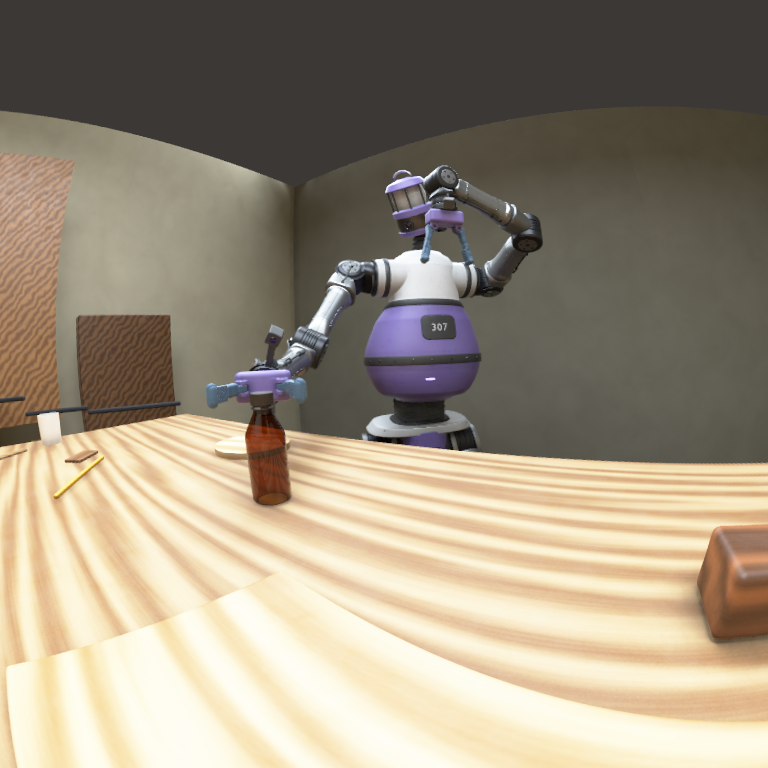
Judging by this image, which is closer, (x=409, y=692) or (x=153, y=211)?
(x=409, y=692)

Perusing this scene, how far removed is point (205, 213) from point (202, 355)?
1.110 metres

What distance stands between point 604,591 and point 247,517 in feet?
1.313

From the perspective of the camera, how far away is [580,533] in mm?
321

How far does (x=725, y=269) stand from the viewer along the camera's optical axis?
1400 millimetres

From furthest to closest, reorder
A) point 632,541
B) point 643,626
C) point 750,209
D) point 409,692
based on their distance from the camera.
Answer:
point 750,209, point 632,541, point 643,626, point 409,692

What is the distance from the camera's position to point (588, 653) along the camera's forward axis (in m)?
0.162

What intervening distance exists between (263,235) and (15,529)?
302.4 cm

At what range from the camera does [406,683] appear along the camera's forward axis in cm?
15.4

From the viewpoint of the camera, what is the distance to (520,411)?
7.363ft

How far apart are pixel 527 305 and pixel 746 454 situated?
6.026 feet

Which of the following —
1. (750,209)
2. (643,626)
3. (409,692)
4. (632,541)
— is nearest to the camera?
(409,692)

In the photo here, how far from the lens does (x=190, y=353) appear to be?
2.314 m

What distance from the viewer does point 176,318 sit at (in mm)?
2199

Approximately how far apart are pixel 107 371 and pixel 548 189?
2900 mm

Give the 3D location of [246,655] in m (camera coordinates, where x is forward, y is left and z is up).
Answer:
(0.170, 0.088, -0.173)

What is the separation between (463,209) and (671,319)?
1.581 meters

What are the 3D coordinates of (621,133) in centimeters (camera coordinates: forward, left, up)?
(159.9, -158.6, 167.3)

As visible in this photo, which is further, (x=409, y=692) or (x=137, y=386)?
(x=137, y=386)

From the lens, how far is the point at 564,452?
6.907 feet

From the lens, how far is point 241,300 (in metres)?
2.690

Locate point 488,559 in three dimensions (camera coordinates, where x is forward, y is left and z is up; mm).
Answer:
(303, -99, -167)

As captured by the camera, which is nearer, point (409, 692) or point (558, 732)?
point (558, 732)
